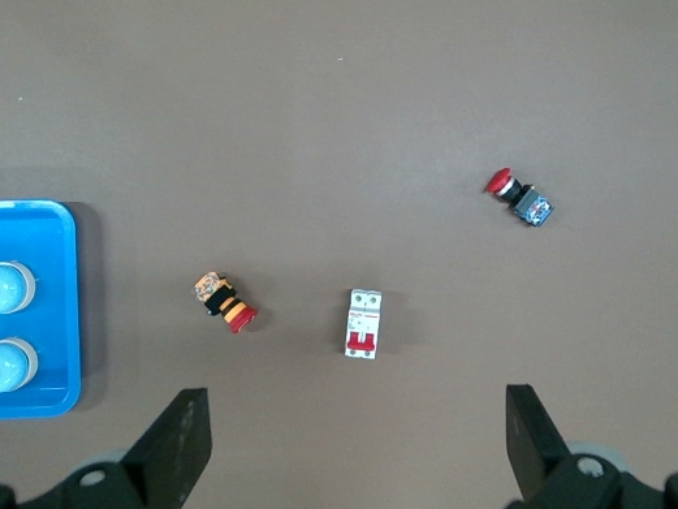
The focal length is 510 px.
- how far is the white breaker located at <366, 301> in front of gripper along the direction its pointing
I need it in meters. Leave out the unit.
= 0.422
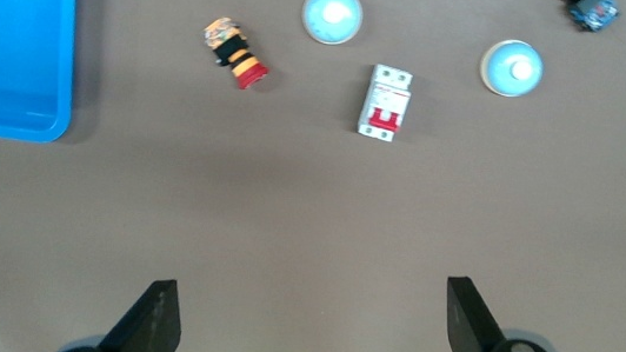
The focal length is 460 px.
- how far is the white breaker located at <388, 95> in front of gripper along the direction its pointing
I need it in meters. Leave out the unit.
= 0.310
